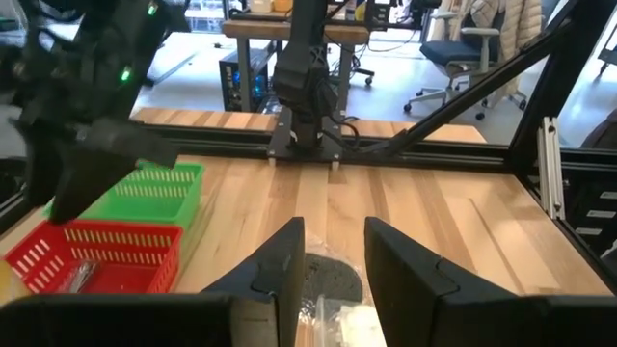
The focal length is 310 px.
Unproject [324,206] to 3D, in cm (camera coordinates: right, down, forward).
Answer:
(1.9, 4.3, 44.5)

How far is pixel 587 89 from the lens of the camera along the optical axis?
3235mm

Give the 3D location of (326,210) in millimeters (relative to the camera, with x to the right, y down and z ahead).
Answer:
(22, 47, 437)

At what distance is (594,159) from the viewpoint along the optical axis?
0.53m

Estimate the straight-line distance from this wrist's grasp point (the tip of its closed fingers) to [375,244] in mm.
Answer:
20

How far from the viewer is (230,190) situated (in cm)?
46.9

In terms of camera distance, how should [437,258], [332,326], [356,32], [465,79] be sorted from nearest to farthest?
[437,258] < [332,326] < [356,32] < [465,79]

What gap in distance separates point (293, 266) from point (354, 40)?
1704 millimetres

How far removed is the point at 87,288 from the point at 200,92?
289.8 cm

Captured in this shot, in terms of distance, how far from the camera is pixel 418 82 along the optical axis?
321.1 cm

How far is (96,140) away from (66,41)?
80 millimetres

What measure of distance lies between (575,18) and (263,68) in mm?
2217

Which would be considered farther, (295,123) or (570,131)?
(570,131)

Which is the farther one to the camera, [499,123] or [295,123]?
[499,123]

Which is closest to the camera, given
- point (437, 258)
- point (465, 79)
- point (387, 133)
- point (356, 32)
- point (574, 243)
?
point (437, 258)

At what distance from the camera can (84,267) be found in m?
0.33

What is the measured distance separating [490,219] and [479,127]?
7.554ft

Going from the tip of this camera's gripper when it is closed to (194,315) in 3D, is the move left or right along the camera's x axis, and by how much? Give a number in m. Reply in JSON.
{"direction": "left", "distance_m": 0.023}

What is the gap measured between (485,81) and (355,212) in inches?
10.43

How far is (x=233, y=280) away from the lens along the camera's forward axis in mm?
62

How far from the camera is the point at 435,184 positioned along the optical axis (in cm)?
49.3

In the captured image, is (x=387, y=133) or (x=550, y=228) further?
(x=387, y=133)

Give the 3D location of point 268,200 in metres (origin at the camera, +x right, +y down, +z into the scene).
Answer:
(-0.061, 0.034, 0.454)

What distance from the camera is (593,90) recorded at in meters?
3.21

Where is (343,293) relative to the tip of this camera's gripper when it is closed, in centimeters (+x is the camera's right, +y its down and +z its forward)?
(2.3, 10.0, 20.8)

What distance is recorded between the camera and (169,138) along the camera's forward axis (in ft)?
1.92

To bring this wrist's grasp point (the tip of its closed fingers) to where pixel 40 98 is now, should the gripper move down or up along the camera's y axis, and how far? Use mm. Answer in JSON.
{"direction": "up", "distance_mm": 75}
